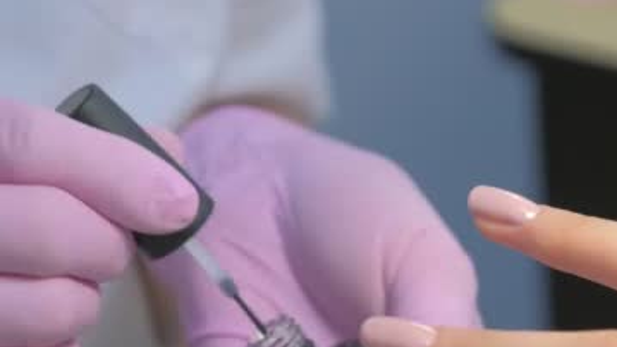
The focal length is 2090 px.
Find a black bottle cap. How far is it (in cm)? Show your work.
Position in the image: (129, 129)
Edge pixels: (85, 86), (189, 237)
Span in the image = sqrt((189 - 85)^2 + (237 - 86)^2) = 183 px
Real span ≈ 3.6 cm
Depth = focal length * real span / span in the image = 2090 * 3.6 / 183 = 41.1 cm
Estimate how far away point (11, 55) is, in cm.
48.4
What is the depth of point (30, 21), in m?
0.48
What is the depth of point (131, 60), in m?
0.51
